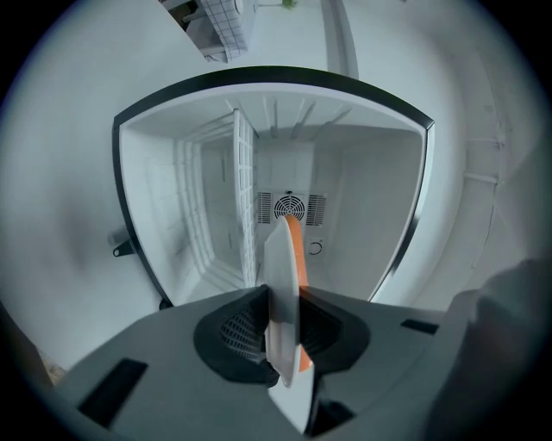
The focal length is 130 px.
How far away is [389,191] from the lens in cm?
16.2

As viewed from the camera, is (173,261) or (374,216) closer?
(374,216)

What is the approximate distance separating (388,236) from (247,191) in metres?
0.241

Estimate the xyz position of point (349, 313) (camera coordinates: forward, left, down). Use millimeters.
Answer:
(50, -35, 44)

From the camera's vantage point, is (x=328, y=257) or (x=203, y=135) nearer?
(x=203, y=135)

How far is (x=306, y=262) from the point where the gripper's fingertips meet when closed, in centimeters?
31.6

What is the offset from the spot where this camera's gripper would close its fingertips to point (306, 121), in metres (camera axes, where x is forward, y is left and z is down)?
(0.046, -0.034, -0.194)

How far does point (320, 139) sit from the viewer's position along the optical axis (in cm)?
23.6

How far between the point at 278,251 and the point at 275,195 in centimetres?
24.0

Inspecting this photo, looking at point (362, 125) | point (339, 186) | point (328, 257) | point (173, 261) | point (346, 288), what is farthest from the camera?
point (328, 257)

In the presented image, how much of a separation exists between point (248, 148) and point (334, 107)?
0.140 m

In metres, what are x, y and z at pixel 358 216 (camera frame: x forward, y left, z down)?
(0.250, -0.171, -0.008)

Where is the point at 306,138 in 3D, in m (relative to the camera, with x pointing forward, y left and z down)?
(0.241, -0.061, -0.171)

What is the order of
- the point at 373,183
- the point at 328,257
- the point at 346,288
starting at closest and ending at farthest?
the point at 373,183 → the point at 346,288 → the point at 328,257

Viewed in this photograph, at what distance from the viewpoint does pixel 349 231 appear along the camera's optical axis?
28.3cm

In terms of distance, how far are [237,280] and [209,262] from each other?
116 mm

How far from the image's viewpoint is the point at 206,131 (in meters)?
0.179

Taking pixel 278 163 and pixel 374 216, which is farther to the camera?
pixel 278 163

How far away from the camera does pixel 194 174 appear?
11.26 inches

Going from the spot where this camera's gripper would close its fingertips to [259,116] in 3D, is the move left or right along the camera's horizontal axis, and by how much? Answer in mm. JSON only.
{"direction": "left", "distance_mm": 32}

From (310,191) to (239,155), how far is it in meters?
0.220

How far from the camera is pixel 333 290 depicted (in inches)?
11.94

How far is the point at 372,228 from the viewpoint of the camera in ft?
0.677

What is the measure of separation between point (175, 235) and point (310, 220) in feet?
1.102

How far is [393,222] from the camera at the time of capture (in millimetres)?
158

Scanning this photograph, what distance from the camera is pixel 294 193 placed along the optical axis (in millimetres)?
330

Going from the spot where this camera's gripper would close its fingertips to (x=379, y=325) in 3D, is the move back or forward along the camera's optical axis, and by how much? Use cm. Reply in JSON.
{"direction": "back", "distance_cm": 7.2}
